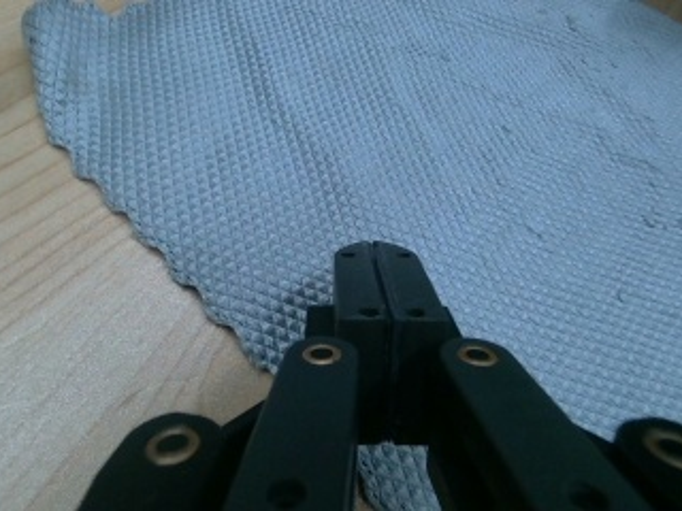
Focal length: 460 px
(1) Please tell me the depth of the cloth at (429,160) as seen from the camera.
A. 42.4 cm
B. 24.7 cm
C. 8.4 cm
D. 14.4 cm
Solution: D. 14.4 cm
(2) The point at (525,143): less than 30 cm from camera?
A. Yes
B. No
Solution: A. Yes
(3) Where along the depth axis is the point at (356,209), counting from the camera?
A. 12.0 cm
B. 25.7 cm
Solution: A. 12.0 cm
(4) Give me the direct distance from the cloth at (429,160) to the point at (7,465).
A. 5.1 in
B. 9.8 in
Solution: A. 5.1 in
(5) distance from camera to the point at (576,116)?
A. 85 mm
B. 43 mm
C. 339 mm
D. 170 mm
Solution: D. 170 mm
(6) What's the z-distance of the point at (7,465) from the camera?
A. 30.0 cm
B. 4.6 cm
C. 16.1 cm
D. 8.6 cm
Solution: D. 8.6 cm
